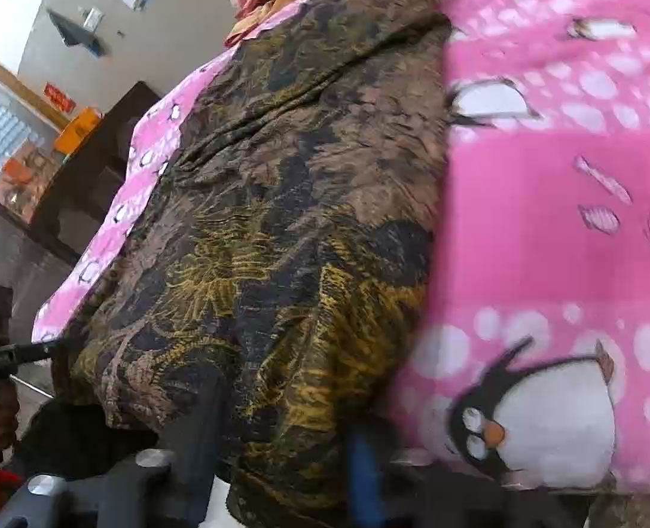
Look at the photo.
How far does the camera sit from the dark cabinet? Tell me briefly.
Roughly 158.2 cm.
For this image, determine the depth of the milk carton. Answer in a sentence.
I can't find the milk carton in this picture.
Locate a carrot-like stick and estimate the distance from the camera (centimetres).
There isn't a carrot-like stick in this view.
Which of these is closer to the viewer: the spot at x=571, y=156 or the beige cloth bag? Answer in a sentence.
This image doesn't seem to have a beige cloth bag in it.
